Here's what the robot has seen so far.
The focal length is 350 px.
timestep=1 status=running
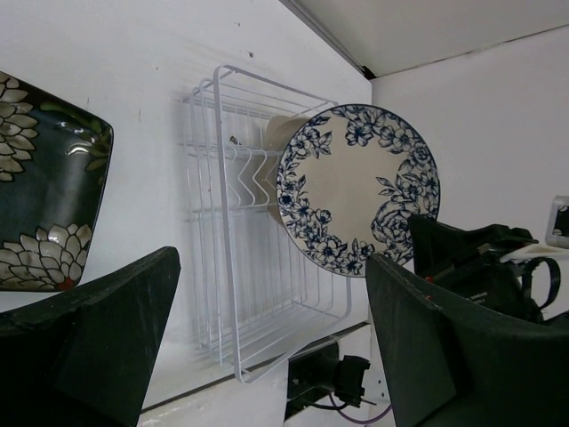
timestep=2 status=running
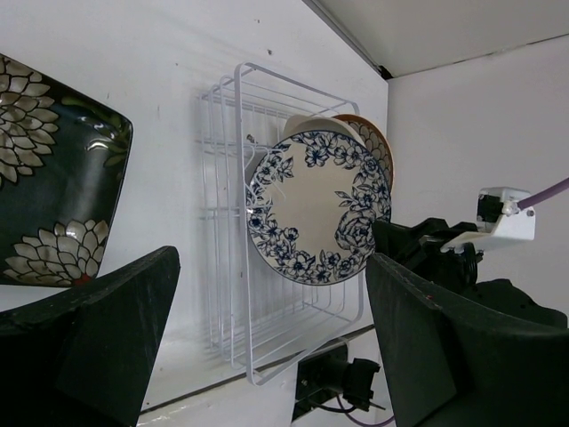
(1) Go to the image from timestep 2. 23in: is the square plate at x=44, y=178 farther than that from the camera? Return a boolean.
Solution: false
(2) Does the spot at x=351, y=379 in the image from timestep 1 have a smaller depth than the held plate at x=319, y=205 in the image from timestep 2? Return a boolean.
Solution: false
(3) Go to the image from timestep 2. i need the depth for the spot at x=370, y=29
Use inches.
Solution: 32.8in
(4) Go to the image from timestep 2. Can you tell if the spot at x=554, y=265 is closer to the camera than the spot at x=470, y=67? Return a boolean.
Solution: true
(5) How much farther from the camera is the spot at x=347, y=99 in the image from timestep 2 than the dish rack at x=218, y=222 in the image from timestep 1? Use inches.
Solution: 10.6in
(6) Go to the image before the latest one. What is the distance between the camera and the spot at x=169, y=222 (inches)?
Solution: 18.9in
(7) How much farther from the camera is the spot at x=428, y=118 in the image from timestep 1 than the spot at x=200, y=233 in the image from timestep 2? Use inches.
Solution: 17.7in
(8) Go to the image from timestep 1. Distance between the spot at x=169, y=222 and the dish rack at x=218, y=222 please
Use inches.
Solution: 3.6in
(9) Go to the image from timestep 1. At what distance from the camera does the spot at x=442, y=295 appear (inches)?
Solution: 3.7in
